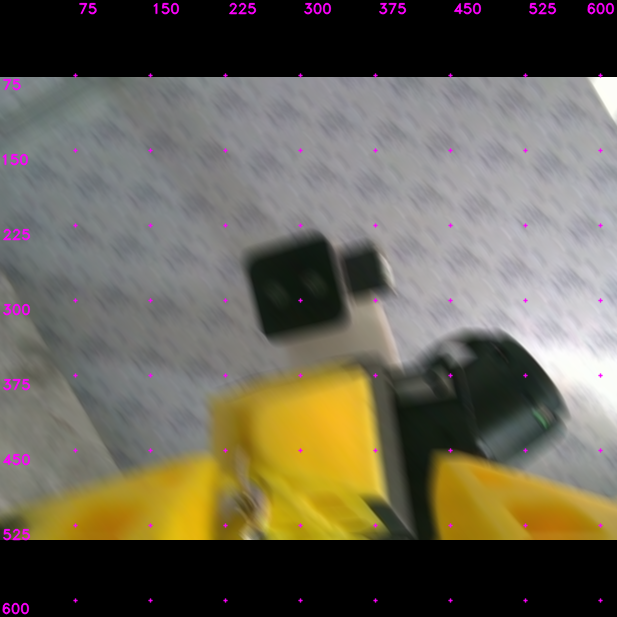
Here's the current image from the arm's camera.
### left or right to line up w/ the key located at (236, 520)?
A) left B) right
A

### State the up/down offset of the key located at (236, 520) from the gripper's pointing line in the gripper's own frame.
0.008 m down

